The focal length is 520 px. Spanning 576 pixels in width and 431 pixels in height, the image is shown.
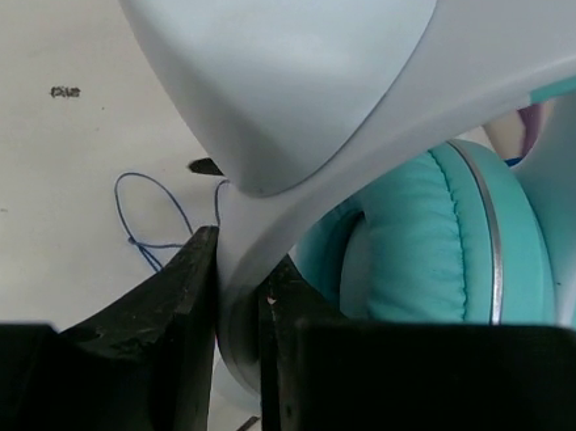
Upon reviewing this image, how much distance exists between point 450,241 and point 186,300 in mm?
49

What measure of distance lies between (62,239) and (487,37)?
471 mm

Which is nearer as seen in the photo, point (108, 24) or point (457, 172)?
point (457, 172)

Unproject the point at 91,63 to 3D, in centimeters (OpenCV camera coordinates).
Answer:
(-20.3, -15.7, 51.2)

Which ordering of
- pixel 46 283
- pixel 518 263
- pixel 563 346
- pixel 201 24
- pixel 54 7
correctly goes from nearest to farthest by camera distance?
pixel 563 346, pixel 201 24, pixel 518 263, pixel 46 283, pixel 54 7

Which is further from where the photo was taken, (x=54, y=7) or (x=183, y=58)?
(x=54, y=7)

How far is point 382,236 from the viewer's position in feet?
0.335

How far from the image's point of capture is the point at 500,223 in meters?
0.097

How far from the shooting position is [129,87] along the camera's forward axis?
1.737 ft

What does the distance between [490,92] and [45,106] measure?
497 millimetres

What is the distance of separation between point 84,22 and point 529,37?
1.758ft

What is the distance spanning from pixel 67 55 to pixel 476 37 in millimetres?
512

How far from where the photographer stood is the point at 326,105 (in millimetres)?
79

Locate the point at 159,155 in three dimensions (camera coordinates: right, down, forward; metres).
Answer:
(-0.136, -0.064, 0.537)

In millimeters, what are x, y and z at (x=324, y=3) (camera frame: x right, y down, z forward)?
(6, -33, 79)

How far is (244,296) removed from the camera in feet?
0.347

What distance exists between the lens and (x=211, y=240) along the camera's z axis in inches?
5.24

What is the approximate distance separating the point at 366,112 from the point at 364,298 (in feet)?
0.139

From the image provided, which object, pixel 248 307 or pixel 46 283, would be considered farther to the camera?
pixel 46 283

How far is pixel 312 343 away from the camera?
3.6 cm

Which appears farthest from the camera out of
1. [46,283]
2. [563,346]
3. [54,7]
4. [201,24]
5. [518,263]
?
[54,7]

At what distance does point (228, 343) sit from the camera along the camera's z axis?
0.115 m

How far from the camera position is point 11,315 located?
0.444m
